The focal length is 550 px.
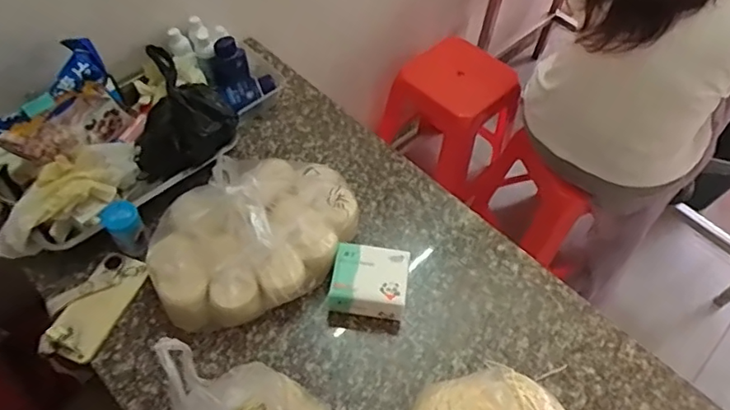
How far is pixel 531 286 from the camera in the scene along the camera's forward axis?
2.865 feet

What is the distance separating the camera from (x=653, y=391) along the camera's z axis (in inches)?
30.86

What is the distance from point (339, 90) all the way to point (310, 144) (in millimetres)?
645

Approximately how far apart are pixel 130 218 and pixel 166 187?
4.35 inches

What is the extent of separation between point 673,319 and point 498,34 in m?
1.063

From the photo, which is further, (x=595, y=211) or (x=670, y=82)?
(x=595, y=211)

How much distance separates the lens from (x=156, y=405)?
75.4 cm

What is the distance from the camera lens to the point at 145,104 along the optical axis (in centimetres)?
102.9

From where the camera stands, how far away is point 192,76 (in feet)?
3.332

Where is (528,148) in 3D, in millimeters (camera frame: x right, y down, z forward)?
(425, -147, 1430)

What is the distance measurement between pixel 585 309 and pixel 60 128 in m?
0.865

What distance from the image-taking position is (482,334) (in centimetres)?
82.3

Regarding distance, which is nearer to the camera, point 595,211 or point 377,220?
point 377,220

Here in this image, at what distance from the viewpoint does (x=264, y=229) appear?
29.18 inches

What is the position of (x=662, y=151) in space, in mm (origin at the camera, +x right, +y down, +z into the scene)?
(599, -107, 1103)

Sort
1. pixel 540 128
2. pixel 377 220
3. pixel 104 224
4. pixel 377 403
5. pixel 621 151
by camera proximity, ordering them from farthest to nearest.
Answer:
pixel 540 128, pixel 621 151, pixel 377 220, pixel 104 224, pixel 377 403

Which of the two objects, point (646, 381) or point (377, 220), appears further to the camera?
point (377, 220)

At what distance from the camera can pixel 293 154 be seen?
1005 mm

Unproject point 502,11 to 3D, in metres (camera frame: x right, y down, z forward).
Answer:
(0.442, -0.623, 1.767)

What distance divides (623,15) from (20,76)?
3.484 ft

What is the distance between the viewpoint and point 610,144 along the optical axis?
1148mm

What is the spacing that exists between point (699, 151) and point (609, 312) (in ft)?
2.069

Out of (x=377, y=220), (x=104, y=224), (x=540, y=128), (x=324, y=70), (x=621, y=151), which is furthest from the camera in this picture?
(x=324, y=70)
